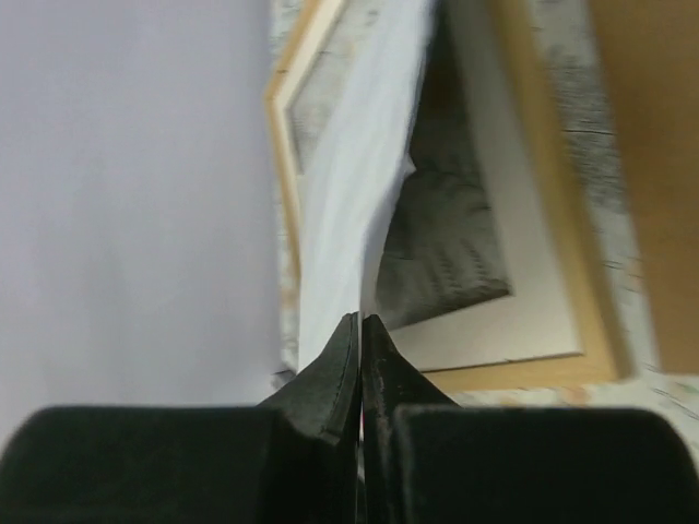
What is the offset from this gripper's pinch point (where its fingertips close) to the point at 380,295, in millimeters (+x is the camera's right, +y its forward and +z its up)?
(25, 288, -11)

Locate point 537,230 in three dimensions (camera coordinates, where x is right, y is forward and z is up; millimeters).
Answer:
(108, 267, 18)

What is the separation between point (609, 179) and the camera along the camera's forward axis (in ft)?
0.737

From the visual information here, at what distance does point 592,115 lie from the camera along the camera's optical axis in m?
0.231

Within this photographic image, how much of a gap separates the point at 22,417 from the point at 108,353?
12.9 centimetres

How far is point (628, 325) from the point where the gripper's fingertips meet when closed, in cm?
15.0

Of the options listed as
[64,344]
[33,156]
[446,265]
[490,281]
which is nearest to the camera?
[490,281]

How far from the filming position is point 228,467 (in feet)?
0.103

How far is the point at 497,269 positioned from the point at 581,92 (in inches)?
4.47

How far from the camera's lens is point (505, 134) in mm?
283

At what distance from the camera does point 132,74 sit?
63.0 centimetres

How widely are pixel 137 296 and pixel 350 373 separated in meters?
0.651

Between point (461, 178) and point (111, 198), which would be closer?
point (461, 178)

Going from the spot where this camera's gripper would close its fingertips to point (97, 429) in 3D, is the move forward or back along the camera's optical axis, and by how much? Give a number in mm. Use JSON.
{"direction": "back", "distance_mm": 115}

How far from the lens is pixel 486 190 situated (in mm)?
302

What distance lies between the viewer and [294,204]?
0.616m

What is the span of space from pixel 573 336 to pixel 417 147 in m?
0.190

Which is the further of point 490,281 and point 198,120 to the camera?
point 198,120

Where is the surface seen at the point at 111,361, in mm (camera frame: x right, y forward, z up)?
(-333, 669, -140)

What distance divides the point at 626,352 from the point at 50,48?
2.258 ft

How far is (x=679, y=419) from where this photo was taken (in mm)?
204

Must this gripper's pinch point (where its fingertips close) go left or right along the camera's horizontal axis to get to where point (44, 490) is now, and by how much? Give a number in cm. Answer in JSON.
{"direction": "left", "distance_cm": 2.4}

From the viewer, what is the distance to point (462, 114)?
0.315m

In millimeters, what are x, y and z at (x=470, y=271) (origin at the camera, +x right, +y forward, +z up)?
(83, 323, -6)

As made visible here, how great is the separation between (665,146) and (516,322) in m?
0.125

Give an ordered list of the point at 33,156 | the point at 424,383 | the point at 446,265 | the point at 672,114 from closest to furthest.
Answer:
1. the point at 424,383
2. the point at 672,114
3. the point at 446,265
4. the point at 33,156

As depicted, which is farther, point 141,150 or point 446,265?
point 141,150
